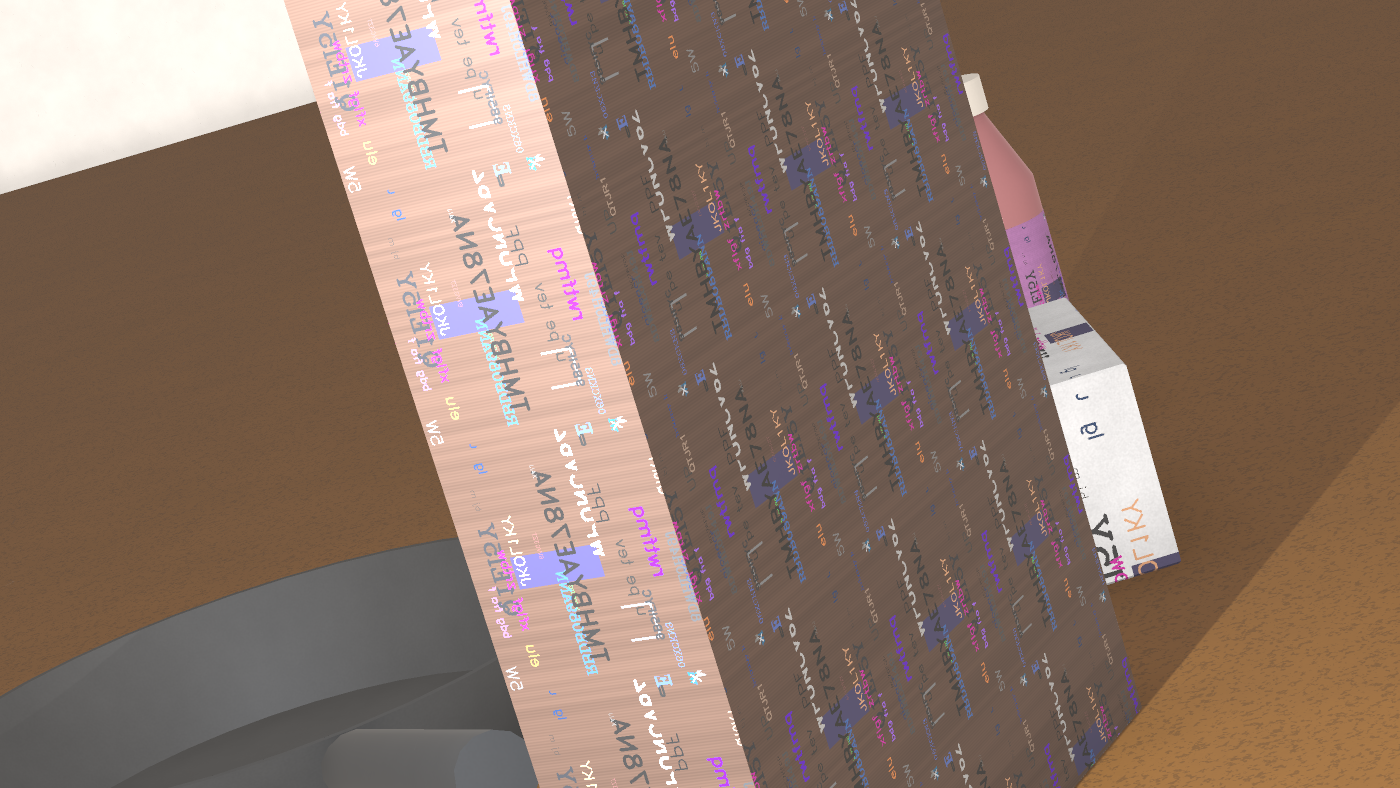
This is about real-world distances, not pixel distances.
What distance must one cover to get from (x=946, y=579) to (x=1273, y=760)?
0.331 feet

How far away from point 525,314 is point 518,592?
67 mm

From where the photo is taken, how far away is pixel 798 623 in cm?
77.6

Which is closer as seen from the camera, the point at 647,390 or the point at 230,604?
the point at 647,390

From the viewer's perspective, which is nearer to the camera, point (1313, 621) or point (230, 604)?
point (1313, 621)

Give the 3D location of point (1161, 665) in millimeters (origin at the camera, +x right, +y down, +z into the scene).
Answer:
(133, 78, 967)

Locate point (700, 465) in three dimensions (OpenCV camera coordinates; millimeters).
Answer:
(0, 16, 749)

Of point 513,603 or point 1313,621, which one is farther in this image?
point 1313,621

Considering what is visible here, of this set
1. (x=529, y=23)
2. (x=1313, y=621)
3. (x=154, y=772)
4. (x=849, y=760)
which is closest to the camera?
(x=529, y=23)

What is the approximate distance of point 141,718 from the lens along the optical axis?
3.888 feet

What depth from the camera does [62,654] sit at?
1.413 metres

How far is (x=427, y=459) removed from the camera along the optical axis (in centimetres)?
158.6

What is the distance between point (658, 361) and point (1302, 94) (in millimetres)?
1171

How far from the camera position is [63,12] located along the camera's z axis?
380.1cm

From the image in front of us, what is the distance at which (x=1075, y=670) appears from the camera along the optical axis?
0.900 metres

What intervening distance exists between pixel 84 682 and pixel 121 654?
1.8 centimetres

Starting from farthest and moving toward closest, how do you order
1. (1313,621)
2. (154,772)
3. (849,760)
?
1. (154,772)
2. (1313,621)
3. (849,760)

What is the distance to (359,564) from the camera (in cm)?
120.7

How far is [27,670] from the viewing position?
140.3 cm

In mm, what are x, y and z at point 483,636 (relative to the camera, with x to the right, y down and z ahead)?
(-76, 85, 1173)

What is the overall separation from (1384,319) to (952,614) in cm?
49.7

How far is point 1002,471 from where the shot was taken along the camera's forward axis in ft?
2.891

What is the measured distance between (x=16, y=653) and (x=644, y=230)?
767 millimetres
